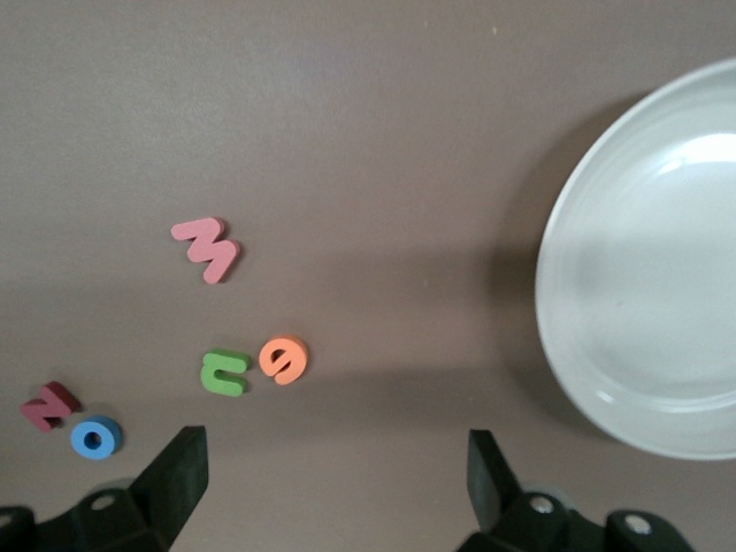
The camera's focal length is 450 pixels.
### Camera distance of pixel (605, 349) (m)? No need to be exact. Use a full sentence.
The distance from the camera to pixel (605, 349) comes out to 0.24 meters.

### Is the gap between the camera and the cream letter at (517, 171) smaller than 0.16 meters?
I don't see the cream letter anywhere in the frame.

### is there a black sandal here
no

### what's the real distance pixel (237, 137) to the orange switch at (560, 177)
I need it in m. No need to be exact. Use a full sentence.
This photo doesn't show any orange switch.

### Do you have the beige plate in sight?
yes

